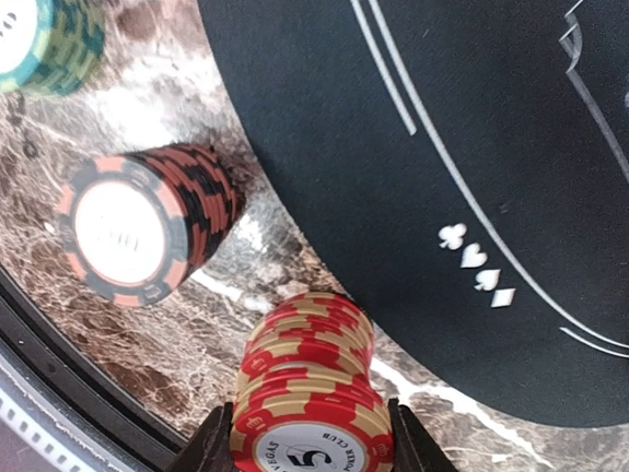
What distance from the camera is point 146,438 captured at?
6.29 inches

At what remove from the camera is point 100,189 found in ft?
0.265

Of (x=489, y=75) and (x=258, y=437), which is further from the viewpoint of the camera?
(x=489, y=75)

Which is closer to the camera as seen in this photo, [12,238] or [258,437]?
[258,437]

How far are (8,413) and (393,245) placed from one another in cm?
25.3

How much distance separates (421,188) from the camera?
112 millimetres

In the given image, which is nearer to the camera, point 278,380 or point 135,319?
point 278,380

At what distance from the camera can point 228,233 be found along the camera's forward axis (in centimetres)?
11.9

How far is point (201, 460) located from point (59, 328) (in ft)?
0.396

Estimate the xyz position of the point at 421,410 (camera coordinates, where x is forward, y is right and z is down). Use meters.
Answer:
(0.143, 0.045, 0.074)

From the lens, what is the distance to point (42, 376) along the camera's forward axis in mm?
154

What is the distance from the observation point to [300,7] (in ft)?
0.316

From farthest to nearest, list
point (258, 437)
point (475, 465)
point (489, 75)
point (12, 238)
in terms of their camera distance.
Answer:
point (475, 465) → point (12, 238) → point (489, 75) → point (258, 437)

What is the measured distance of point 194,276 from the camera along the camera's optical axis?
5.04 inches

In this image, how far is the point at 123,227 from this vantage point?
3.29 inches

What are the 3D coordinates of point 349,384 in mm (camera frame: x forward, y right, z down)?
(77, 8, 32)

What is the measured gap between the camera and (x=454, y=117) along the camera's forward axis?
0.341ft

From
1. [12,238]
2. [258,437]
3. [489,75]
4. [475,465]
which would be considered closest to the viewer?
[258,437]

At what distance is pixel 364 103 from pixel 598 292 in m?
0.118

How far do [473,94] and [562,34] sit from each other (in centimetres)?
4.2

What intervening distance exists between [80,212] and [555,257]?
15.1cm

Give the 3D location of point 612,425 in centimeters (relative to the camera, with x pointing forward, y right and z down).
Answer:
(14.5, 16.6, 10.6)

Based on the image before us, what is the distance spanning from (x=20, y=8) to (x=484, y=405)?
224mm
